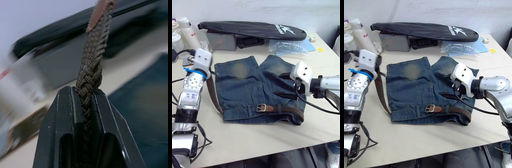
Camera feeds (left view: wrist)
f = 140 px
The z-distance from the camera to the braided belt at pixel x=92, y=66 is 75 millimeters.
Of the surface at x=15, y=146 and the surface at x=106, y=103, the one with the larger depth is the surface at x=15, y=146.
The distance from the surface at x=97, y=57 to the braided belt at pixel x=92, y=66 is 6 millimeters.
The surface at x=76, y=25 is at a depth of 329 millimeters.
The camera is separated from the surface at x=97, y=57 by 77 millimeters.
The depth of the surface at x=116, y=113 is 66 millimeters.
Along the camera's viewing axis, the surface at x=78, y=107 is 67 millimeters out.
